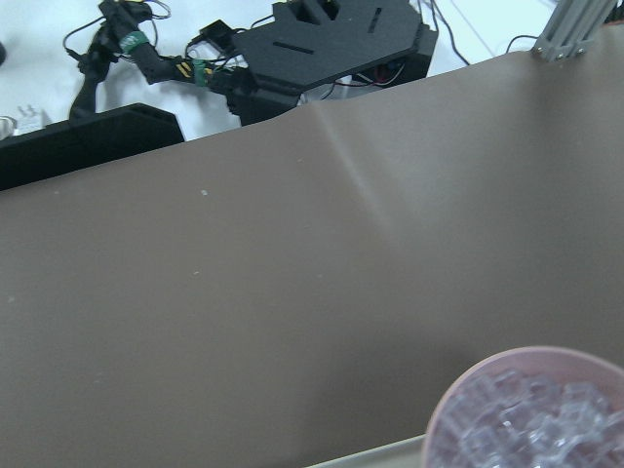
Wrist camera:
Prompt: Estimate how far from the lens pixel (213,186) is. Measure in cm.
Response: 50.4 centimeters from the camera.

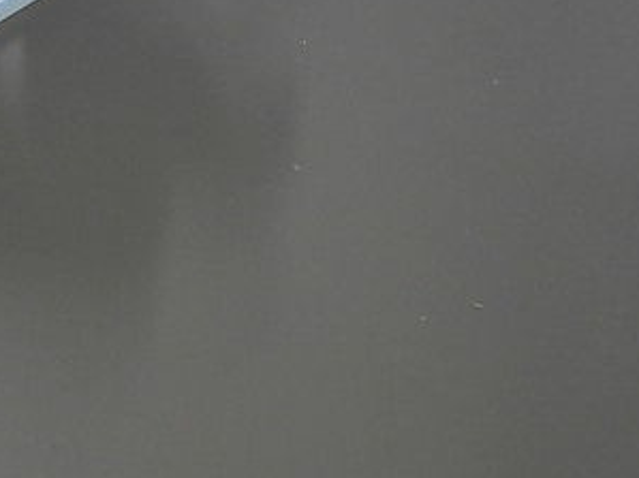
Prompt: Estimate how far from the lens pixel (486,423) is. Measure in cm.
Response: 38.7 centimeters from the camera.

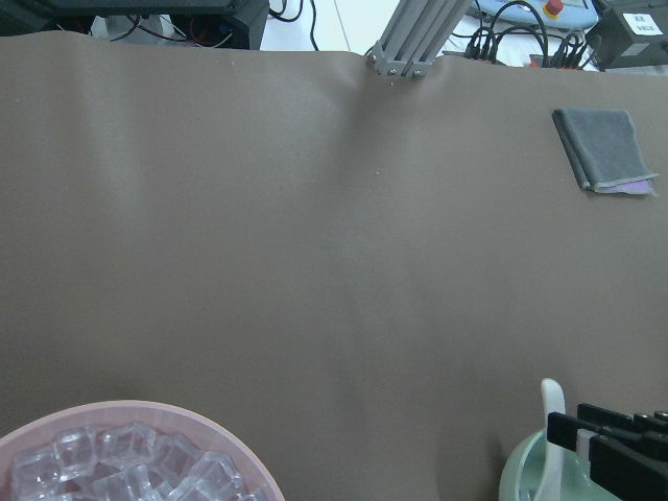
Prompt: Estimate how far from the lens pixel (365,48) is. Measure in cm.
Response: 72.8 centimeters from the camera.

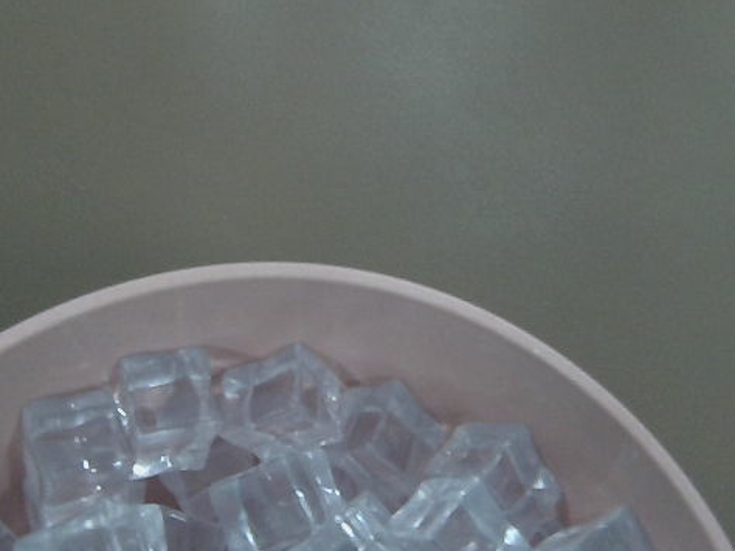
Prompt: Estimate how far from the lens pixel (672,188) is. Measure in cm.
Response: 29.6 centimeters from the camera.

